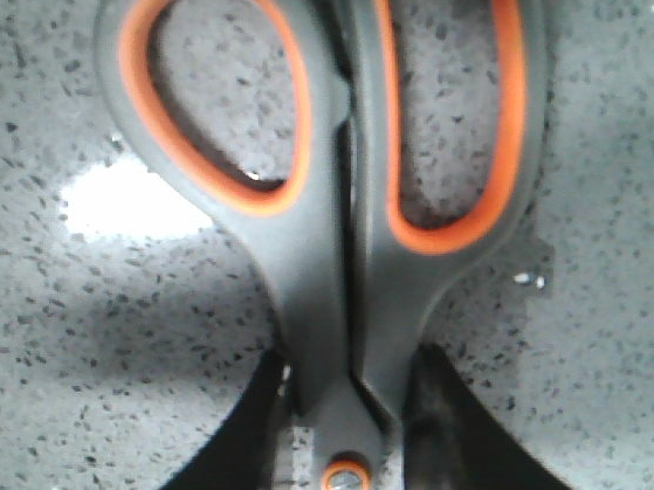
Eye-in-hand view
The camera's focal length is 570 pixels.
From the camera, how far is the point at [613, 20], in cm? A rough figure will do. Spell it out.
eleven centimetres
From the camera, how far is the point at [373, 135], in cm? A rough figure will do. Spell it out.
eleven centimetres
From the camera, how far is the point at [173, 204], in cm? A rough figure will do. Spell it out.
twelve centimetres
From the camera, how far is the point at [461, 317], in cm? A rough figure will do. Spell it out.
thirteen centimetres
